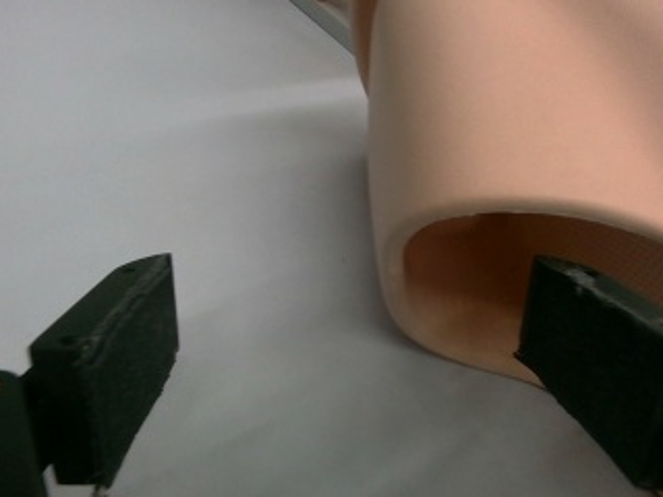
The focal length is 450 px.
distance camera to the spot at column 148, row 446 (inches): 4.5
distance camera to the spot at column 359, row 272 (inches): 6.6
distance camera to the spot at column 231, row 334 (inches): 5.5
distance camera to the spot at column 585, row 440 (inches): 5.5
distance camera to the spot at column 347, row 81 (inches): 10.5
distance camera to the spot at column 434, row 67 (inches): 4.5
